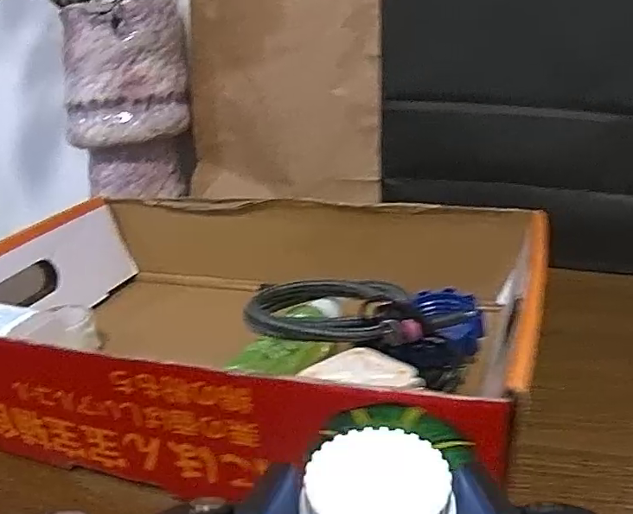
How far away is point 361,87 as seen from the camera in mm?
551

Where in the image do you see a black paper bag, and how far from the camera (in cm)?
(540, 65), 44.8 cm

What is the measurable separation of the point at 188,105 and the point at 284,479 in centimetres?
56.4

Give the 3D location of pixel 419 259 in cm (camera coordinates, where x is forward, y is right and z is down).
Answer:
(41.4, 6.7, 0.1)

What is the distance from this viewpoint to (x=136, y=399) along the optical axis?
0.231 meters

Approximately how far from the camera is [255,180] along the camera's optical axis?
61.1 cm

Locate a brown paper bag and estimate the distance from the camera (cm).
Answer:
[290,73], 57.1 cm

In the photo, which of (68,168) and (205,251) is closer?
(205,251)

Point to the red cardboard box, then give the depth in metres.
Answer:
(169, 419), 0.229 metres

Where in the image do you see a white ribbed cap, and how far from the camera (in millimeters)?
[376,492], 132 millimeters

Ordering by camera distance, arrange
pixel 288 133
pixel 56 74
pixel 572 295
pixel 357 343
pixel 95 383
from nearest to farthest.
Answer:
pixel 95 383, pixel 357 343, pixel 572 295, pixel 288 133, pixel 56 74

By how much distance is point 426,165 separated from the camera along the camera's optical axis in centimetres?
50.4

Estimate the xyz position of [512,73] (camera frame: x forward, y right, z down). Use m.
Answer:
(0.459, 0.145, -0.142)

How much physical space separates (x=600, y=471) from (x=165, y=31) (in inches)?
21.21

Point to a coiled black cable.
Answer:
(324,307)

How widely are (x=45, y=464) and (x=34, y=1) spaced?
26.26 inches

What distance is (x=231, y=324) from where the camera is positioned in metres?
0.413

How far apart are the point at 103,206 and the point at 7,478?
0.840ft

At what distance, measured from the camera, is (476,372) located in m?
0.331

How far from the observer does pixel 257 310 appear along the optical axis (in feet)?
1.056

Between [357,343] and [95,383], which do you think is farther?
[357,343]

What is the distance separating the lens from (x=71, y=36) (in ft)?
1.881
